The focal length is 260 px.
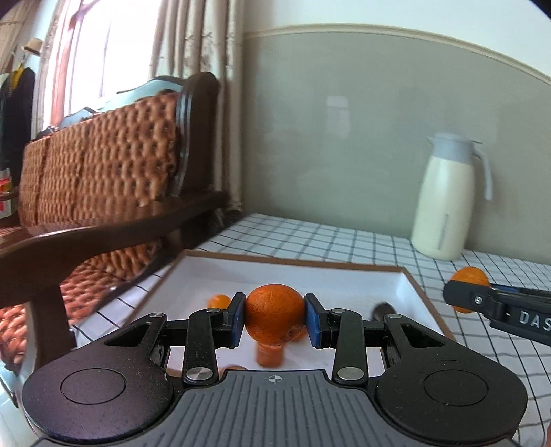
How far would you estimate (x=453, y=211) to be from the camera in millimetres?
438

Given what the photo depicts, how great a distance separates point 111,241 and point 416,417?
1.404ft

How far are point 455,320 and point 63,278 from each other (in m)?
0.56

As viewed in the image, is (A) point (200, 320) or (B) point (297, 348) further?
(B) point (297, 348)

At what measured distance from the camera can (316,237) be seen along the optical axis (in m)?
0.57

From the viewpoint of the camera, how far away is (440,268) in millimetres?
443

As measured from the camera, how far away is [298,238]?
564 mm

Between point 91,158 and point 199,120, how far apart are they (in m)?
0.45

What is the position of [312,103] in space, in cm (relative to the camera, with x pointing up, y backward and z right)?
(35.4, -60.5, 9.7)

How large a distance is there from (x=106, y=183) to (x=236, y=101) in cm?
45.7

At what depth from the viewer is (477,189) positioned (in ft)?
1.67

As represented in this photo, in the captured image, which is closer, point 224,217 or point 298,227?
point 298,227

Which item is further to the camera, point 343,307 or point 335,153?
point 335,153

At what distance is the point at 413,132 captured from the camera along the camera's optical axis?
1.758 ft

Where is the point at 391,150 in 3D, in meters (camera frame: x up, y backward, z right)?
(0.220, -0.572, 0.290)

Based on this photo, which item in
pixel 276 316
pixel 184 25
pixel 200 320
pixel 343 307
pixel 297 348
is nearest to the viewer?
pixel 200 320

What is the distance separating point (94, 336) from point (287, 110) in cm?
66.0

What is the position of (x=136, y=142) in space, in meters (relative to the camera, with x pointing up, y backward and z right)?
(0.264, -0.599, -0.383)

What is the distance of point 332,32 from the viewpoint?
1.697 feet

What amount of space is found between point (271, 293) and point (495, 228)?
714 millimetres

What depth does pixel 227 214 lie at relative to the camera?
2.445 ft

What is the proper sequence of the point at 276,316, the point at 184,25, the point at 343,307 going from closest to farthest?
the point at 276,316 → the point at 343,307 → the point at 184,25

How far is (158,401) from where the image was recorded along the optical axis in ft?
0.15
